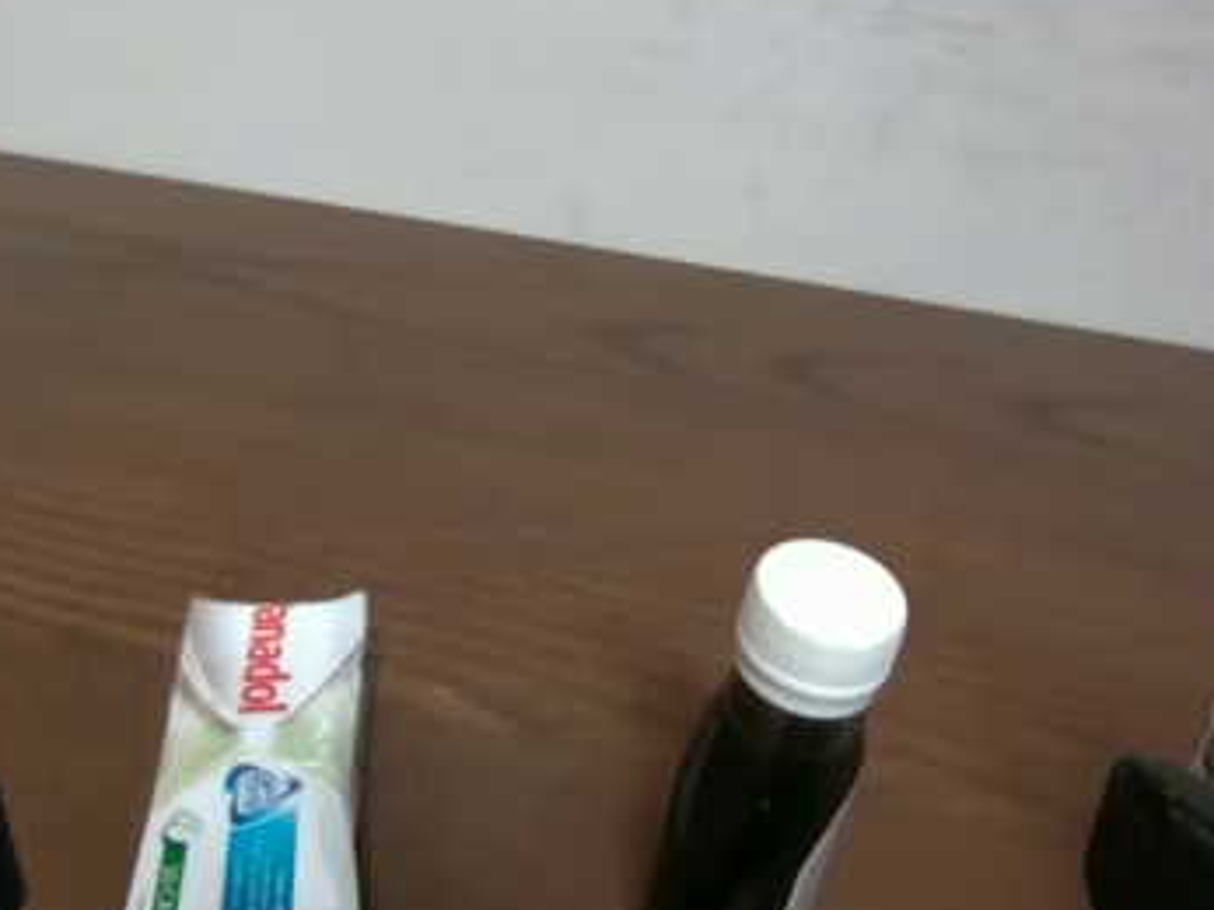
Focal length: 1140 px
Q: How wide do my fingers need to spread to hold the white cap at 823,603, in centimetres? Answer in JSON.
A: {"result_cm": 3}
